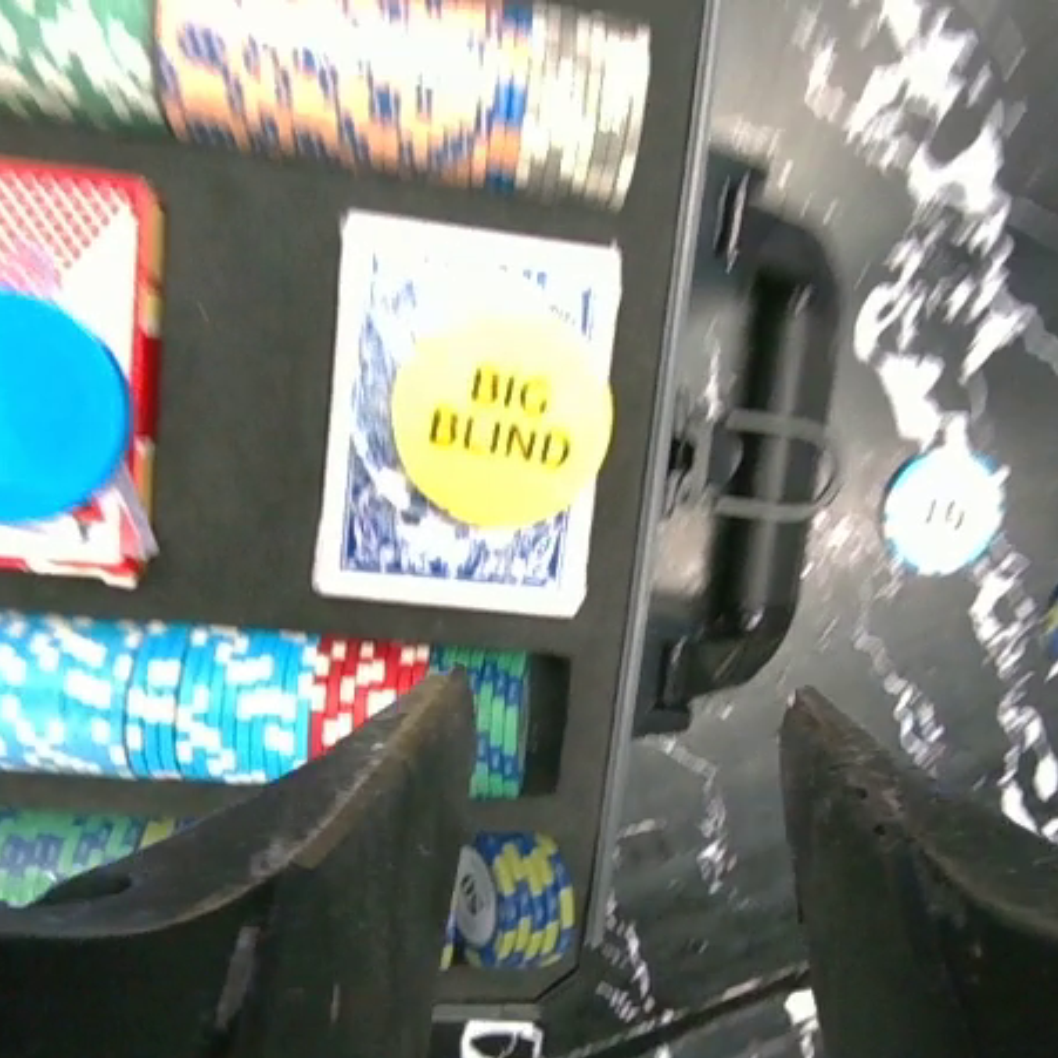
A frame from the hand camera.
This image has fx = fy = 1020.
Can I get the width of the yellow button at pixel column 498, row 388? Give it in mm. No need to be exact. Return JSON.
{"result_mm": 49}
please estimate depth for the blue round button at pixel column 1, row 381
Give it in mm. No need to be exact. Return JSON.
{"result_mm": 212}
